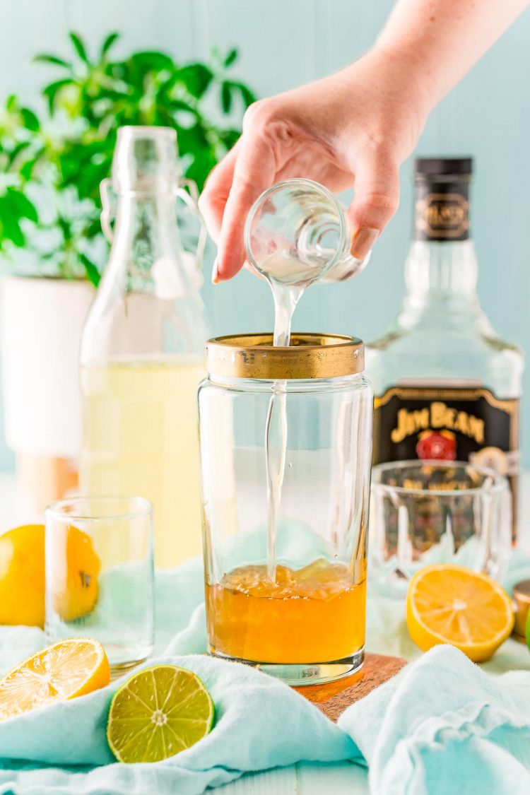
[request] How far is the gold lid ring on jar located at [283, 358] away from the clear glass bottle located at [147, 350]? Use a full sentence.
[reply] The real-world distance between the gold lid ring on jar located at [283, 358] and the clear glass bottle located at [147, 350] is approximately 309 mm.
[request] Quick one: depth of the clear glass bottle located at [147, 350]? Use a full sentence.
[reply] Looking through the camera, the clear glass bottle located at [147, 350] is about 1093 mm away.
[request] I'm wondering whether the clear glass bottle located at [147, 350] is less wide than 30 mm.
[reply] No.
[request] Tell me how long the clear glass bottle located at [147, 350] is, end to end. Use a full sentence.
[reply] The longest measurement of the clear glass bottle located at [147, 350] is around 292 mm.
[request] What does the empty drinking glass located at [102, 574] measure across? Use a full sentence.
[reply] The empty drinking glass located at [102, 574] is approximately 58 mm in width.
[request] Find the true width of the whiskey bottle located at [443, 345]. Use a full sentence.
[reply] Width-wise, the whiskey bottle located at [443, 345] comes in at 104 mm.
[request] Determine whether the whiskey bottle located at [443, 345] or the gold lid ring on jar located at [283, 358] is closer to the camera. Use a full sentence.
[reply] Of the gold lid ring on jar located at [283, 358] and the whiskey bottle located at [443, 345], the one nearer the lens is the gold lid ring on jar.
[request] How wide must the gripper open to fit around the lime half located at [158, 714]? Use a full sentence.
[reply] The true width of the lime half located at [158, 714] is 52 mm.
